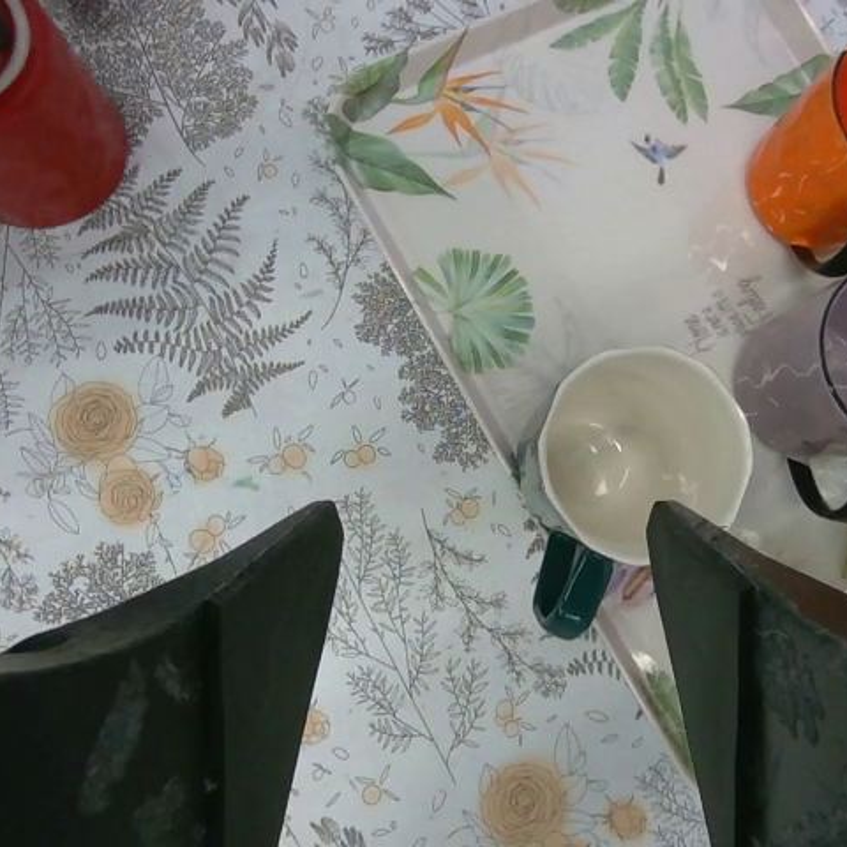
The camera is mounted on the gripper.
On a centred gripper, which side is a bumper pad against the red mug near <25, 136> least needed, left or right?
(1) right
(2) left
(1)
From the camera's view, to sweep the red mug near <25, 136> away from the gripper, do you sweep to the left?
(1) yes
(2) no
(1)
